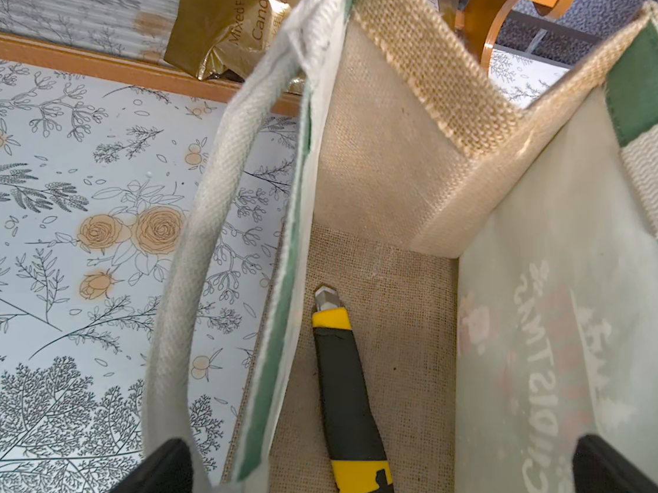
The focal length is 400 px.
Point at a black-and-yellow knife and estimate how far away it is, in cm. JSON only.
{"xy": [361, 471], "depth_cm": 26.7}
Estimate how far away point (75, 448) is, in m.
0.249
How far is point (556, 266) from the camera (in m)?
0.199
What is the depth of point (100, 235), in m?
0.297
